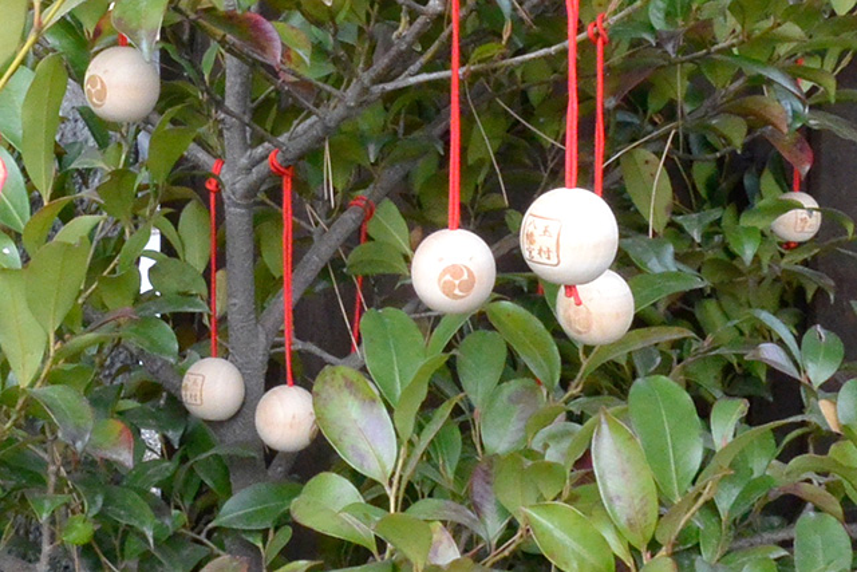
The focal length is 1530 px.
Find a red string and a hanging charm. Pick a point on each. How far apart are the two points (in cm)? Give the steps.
Red string: pixel (287, 256), depth ≈ 78.6 cm
Hanging charm: pixel (288, 398), depth ≈ 77.1 cm
Difference in the image plane ≈ 7.2 cm
Depth difference = 78.6 − 77.1 = 1.5 cm
Total distance = √(difference in the image plane² + depth difference²) = √(7.2² + 1.5²) = 7.4 cm
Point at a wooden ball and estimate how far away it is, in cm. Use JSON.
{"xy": [569, 236], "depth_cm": 58.6}
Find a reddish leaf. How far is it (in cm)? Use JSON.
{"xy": [248, 34], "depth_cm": 62.7}
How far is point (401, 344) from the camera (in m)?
0.699
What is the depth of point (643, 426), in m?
0.635
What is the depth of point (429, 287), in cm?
62.8
